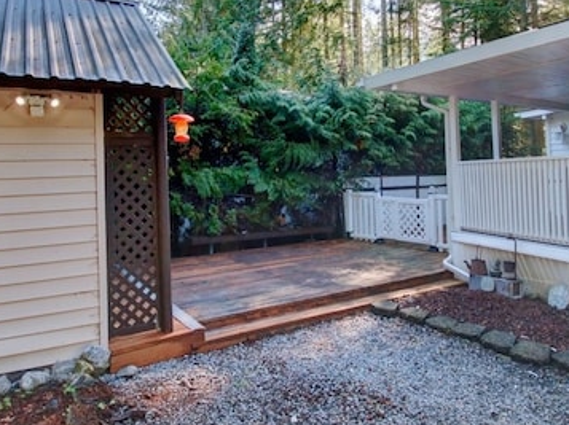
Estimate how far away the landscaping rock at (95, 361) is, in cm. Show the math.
Edge pixels: (79, 358), (110, 358)
Real size ≈ 25.9 cm
Apparent size = 110 - 79 = 31 px
Focal length ≈ 440 px
Distance = focal length · real size / apparent size = 440 · 25.9 / 31 = 367.6 cm
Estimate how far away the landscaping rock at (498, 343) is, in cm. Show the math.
Edge pixels: (480, 336), (513, 345)
Real size ≈ 30.2 cm
Apparent size = √((513 - 480)² + (345 - 336)²) = 34 px
Distance = focal length · real size / apparent size = 440 · 30.2 / 34 = 390.8 cm
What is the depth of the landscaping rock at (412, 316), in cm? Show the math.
Edge pixels: (400, 310), (427, 317)
Real size ≈ 30.0 cm
Apparent size = √((427 - 400)² + (317 - 310)²) = 28 px
Distance = focal length · real size / apparent size = 440 · 30.0 / 28 = 471.4 cm
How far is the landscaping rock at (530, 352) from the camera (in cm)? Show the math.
Edge pixels: (511, 348), (550, 358)
Real size ≈ 33.4 cm
Apparent size = √((550 - 511)² + (358 - 348)²) = 40 px
Distance = focal length · real size / apparent size = 440 · 33.4 / 40 = 367.4 cm
